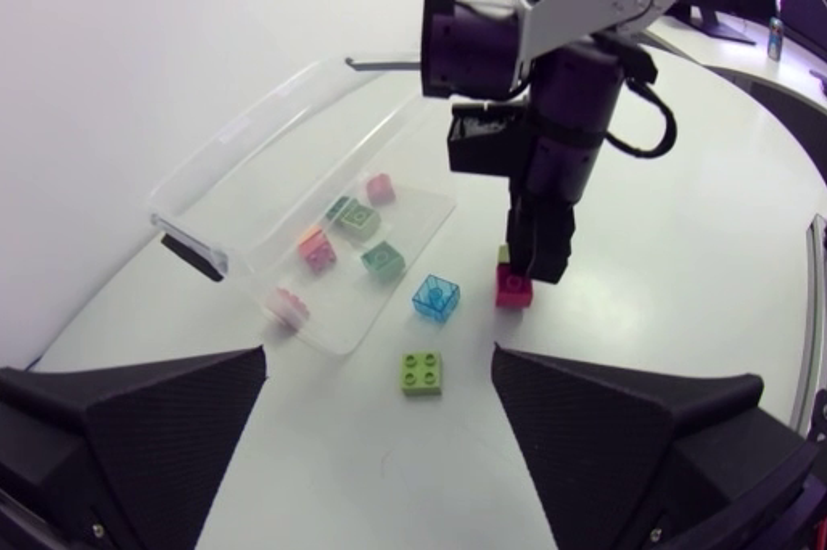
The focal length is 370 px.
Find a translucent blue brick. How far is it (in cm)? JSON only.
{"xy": [436, 296], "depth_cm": 32.4}
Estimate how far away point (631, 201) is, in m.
0.350
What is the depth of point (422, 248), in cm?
39.0
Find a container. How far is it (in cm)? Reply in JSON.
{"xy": [269, 203], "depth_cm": 40.7}
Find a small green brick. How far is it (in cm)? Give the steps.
Pixel: (422, 362)
Edge pixels: (420, 352), (420, 394)
Span in pixels = 394 − 352 = 42 px
Actual span ≈ 3.4 cm
Distance from the camera = focal length × actual span / span in pixels = 370 × 3.4 / 42 = 30.0 cm
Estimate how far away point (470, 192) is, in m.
0.428
